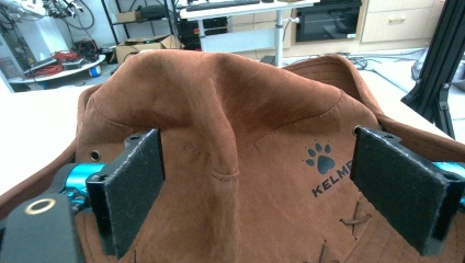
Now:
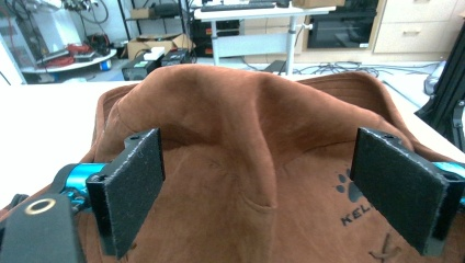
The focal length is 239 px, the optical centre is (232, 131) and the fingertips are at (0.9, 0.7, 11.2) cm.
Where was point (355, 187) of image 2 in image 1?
[326, 161]
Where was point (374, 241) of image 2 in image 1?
[345, 209]
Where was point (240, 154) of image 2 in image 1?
[205, 130]
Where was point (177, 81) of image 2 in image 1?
[144, 68]
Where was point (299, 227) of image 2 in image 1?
[272, 200]
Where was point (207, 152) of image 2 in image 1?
[181, 135]
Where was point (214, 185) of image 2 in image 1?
[188, 166]
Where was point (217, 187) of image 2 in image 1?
[192, 167]
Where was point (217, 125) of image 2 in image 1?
[186, 107]
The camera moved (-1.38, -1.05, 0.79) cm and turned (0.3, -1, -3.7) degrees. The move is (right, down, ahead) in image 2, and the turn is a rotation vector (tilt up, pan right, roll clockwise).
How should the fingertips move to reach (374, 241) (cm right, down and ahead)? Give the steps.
Same point in image 1: (345, 209)
Lens distortion: small
With the camera's turn undone = (345, 209) rotated by (-0.3, 1, 3.7) degrees = (345, 218)
Shift in x = 345 - 374 = -29 px
Pixels from centre = 345 - 232 = 113 px
Depth = (focal length * move right - pixels from centre * move ahead) / shift = (239 * (-1.38) - 113 * 0.79) / (-29) = (-329.82 - 89.27) / (-29) = -419.09 / (-29) = 14.5 cm
Right of the camera: about 8.8 cm
Down from the camera: about 6.7 cm
Offset = (right, down, depth) - fingertips = (8.8, 6.7, 14.5) - (0.9, 0.7, 11.2) = (7.9, 6.0, 3.3) cm
Is that point where the fingertips would close? no
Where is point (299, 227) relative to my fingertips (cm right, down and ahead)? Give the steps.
Same point in image 1: (272, 200)
Lens distortion: small
With the camera's turn undone = (272, 200) rotated by (-0.3, 1, 3.7) degrees = (272, 204)
Shift in x = 272 - 299 = -27 px
Pixels from centre = 272 - 232 = 40 px
Depth = (focal length * move right - pixels from centre * move ahead) / shift = (239 * (-1.38) - 40 * 0.79) / (-27) = (-329.82 - 31.6) / (-27) = -361.42 / (-27) = 13.4 cm
Right of the camera = (x - centre x) * depth / focal length = (299 - 232) * 13.4 / 239 = 3.8 cm
Down from the camera = (y - centre y) * depth / focal length = (227 - 131) * 13.4 / 239 = 5.4 cm
Offset = (right, down, depth) - fingertips = (3.8, 5.4, 13.4) - (0.9, 0.7, 11.2) = (2.9, 4.7, 2.2) cm
Is that point where the fingertips would close? no
